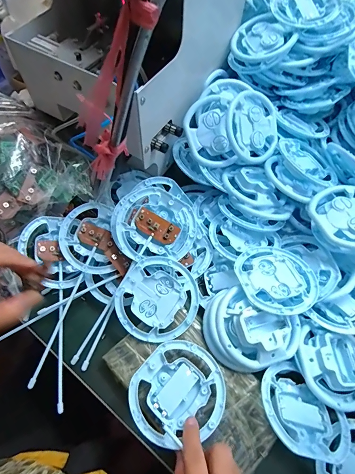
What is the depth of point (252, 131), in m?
0.450
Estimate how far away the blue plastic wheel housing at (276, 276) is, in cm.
38.3
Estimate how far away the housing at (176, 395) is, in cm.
34.0
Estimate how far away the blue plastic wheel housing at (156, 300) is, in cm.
38.6
